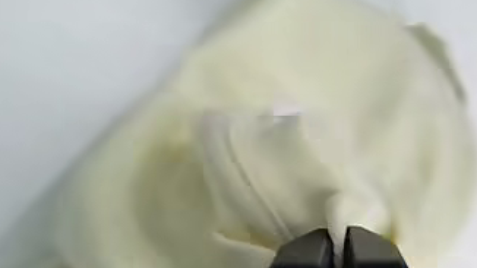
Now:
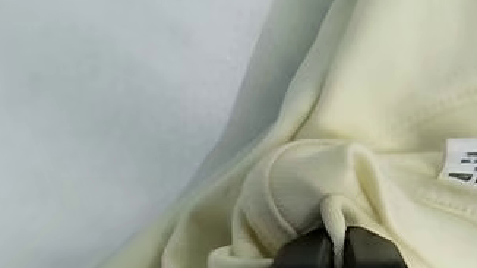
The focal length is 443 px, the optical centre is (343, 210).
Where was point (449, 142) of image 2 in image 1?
out of view
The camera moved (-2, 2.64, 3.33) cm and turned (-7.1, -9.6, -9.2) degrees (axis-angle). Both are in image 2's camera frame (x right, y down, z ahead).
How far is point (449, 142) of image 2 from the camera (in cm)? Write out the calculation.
Same point in image 1: out of view, so can't triangulate
Estimated depth ≈ 12.8 cm
